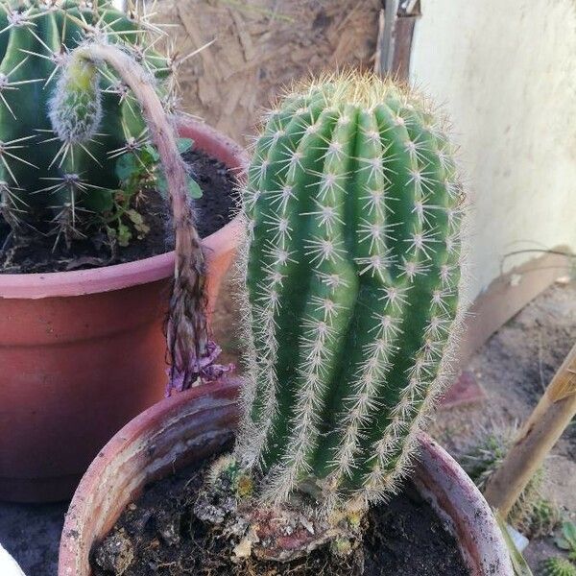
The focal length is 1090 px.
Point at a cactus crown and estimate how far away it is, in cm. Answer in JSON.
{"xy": [348, 288], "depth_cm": 45.5}
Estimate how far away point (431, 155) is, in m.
0.457
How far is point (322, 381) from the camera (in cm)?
47.6
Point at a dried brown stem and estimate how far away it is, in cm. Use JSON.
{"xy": [182, 218], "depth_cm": 53.3}
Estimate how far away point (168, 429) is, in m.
0.567
